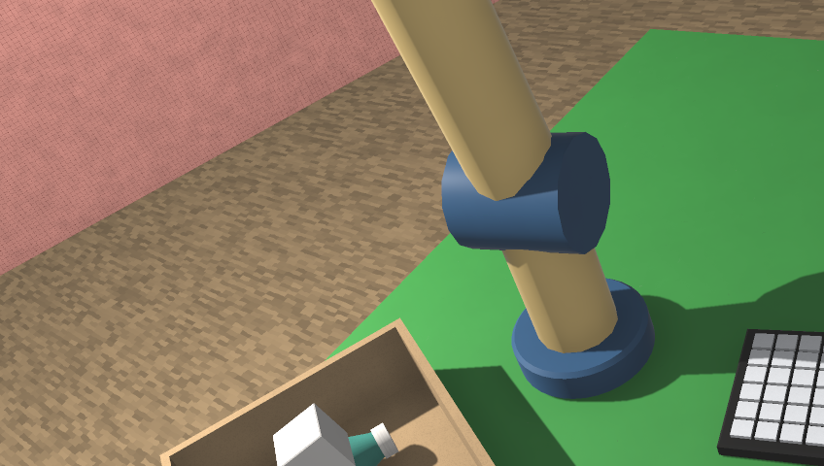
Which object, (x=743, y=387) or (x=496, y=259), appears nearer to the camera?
(x=743, y=387)

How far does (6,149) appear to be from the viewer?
11.346 ft

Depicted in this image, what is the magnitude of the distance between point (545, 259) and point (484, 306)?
22.5 centimetres

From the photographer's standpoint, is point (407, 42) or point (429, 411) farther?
point (429, 411)

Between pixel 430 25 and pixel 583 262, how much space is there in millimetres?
271

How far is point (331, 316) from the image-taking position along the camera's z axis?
2737 mm

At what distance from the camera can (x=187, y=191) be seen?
361.4 cm

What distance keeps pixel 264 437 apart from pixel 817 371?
0.502m

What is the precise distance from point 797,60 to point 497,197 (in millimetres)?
570

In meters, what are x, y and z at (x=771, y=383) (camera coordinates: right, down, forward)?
(0.294, 0.124, 0.830)

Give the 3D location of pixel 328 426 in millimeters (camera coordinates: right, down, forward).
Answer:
(-71, 167, 871)

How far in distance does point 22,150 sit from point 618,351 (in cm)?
302.6

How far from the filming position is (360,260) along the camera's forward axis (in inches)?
113.60

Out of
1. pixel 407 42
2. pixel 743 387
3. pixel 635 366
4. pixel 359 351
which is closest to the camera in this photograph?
pixel 407 42

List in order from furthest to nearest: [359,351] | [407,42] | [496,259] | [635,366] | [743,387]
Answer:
1. [496,259]
2. [359,351]
3. [635,366]
4. [743,387]
5. [407,42]

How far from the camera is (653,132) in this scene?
1188 millimetres

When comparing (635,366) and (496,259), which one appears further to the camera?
(496,259)

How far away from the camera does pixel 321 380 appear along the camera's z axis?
0.966m

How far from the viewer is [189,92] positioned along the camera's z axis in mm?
3600

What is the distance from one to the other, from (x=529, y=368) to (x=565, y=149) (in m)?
0.229

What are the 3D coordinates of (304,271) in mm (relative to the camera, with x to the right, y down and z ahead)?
(-313, 112, 2950)

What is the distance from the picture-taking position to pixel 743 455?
2.624ft

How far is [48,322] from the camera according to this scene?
10.723ft
